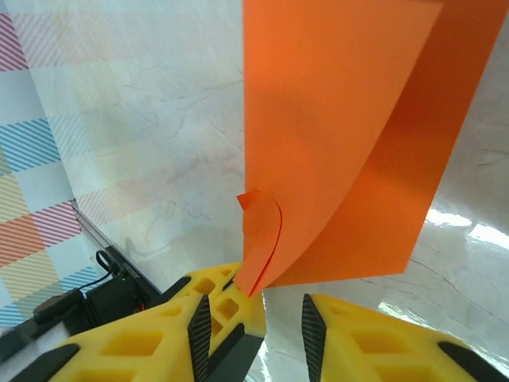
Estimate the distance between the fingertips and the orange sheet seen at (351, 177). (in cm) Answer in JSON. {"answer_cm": 6.7}
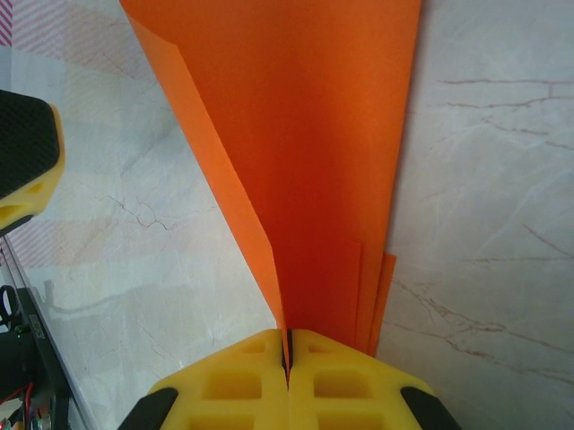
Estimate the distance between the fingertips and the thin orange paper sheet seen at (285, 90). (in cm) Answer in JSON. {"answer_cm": 6.8}
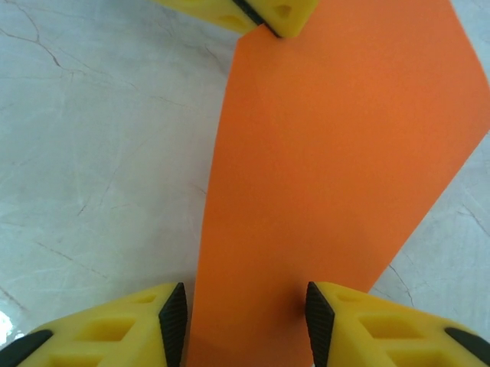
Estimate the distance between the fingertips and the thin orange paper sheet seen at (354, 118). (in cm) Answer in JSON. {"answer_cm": 7.4}
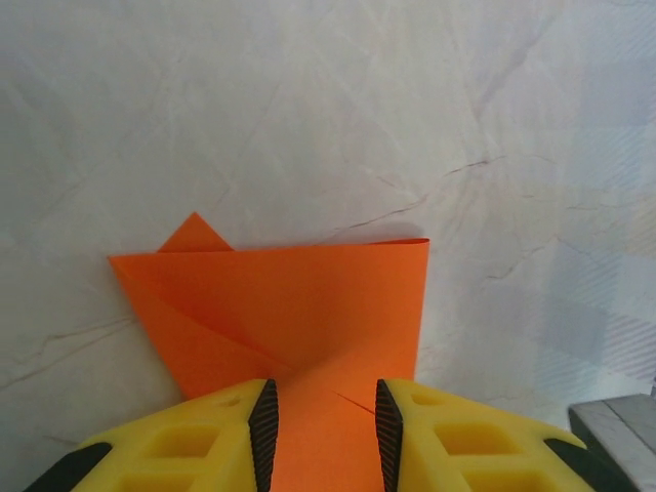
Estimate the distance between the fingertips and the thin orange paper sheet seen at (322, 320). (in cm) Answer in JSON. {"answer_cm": 1.9}
